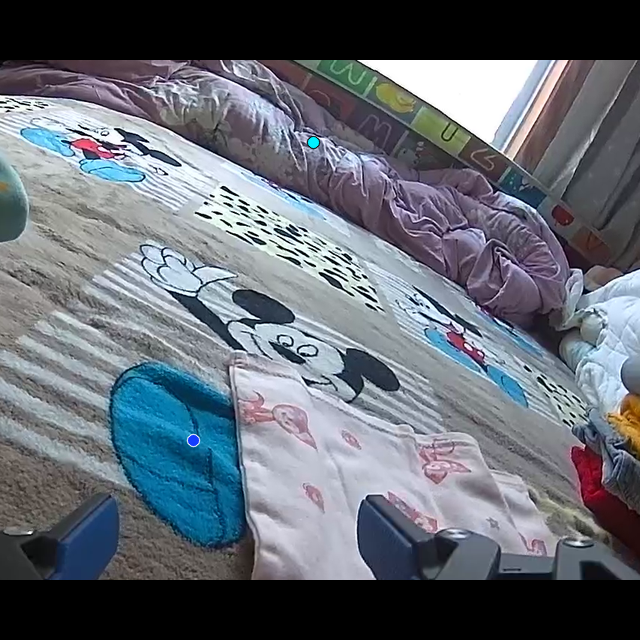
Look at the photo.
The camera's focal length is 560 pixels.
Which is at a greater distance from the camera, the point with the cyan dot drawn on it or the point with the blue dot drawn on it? the point with the cyan dot drawn on it
